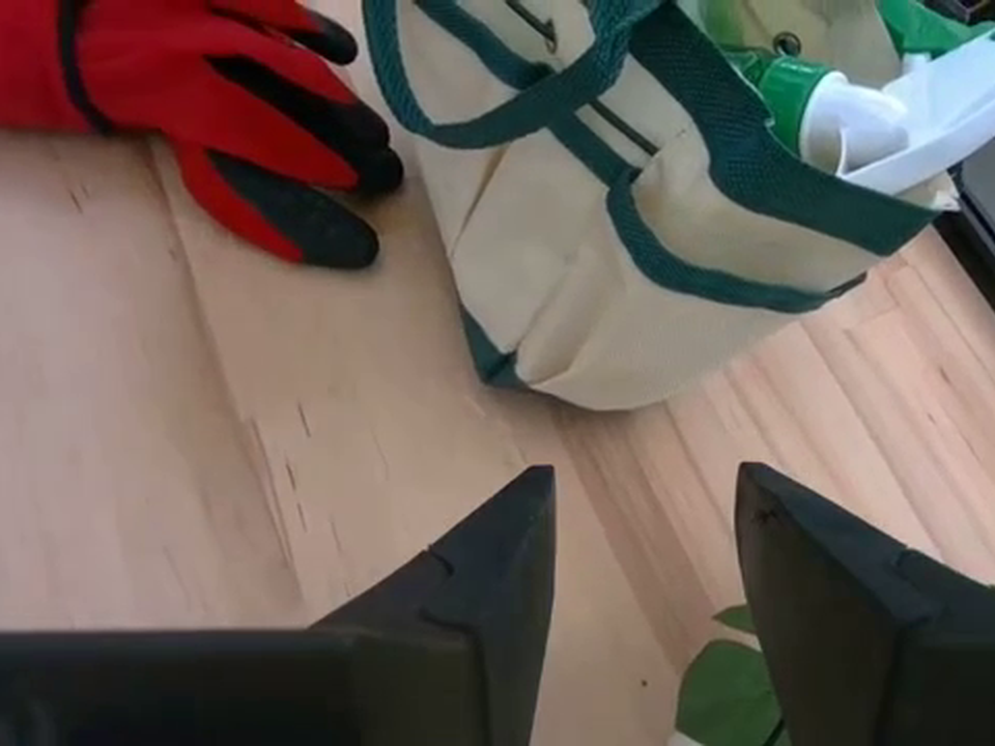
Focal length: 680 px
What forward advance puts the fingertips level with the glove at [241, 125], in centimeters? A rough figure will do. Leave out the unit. 17
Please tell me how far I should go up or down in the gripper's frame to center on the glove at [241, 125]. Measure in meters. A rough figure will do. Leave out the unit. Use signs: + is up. 0.06
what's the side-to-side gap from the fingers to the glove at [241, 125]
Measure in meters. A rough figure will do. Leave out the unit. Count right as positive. -0.14
